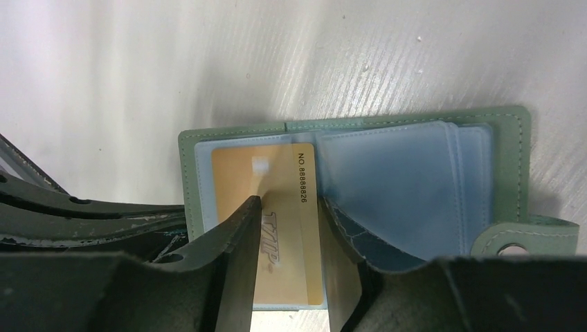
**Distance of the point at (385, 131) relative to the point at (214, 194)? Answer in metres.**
roughly 0.089 m

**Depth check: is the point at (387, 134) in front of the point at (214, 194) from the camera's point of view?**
Yes

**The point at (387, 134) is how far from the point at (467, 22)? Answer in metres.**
Somewhere around 0.050 m.

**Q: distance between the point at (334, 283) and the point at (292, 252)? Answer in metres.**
I get 0.059 m.

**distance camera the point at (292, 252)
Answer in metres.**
Roughly 0.148 m from the viewpoint.

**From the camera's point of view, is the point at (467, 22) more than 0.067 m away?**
Yes

